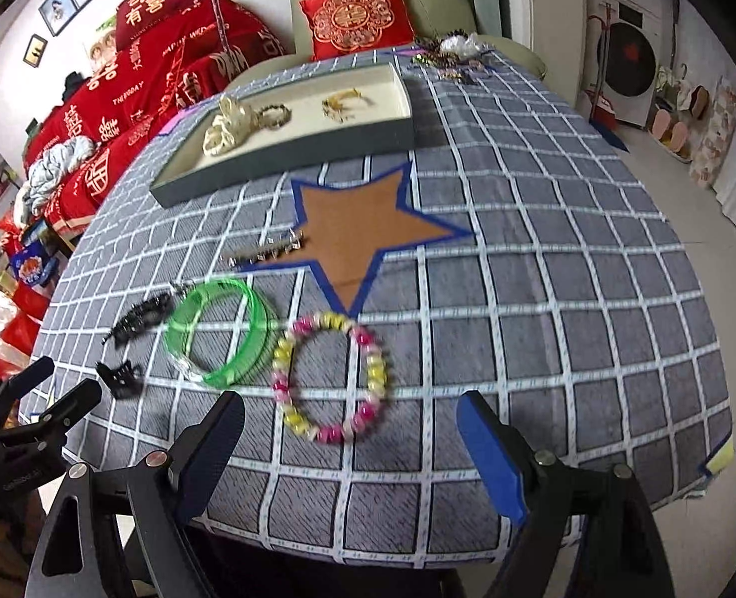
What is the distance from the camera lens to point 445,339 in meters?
0.160

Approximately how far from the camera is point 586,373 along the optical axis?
13.4cm

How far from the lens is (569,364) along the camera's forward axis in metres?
0.138

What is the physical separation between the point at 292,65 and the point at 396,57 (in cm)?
62.7

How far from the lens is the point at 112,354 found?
198 millimetres

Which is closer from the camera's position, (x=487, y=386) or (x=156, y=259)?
(x=487, y=386)

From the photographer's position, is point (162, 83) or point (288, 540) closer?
point (288, 540)

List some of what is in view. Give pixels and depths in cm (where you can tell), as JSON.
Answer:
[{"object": "silver barrette", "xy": [268, 253], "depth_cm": 21.6}, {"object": "pink-and-yellow bead bracelet", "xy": [333, 375]}, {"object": "shallow grey tray", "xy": [283, 153], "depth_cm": 25.1}, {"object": "green bangle", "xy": [223, 333]}]

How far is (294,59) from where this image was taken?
85.7 cm

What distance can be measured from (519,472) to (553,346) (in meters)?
0.104

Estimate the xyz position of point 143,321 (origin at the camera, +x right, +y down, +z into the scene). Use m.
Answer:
(-0.186, 0.017, 0.205)

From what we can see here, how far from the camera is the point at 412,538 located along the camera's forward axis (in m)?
0.109

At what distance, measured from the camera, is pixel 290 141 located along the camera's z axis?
0.241m

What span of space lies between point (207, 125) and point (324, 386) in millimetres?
436

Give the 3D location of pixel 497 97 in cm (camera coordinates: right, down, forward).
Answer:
(16.7, -25.6, 30.3)

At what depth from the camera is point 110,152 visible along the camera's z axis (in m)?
0.981

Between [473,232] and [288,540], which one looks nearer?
[288,540]

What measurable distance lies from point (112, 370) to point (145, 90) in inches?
75.96
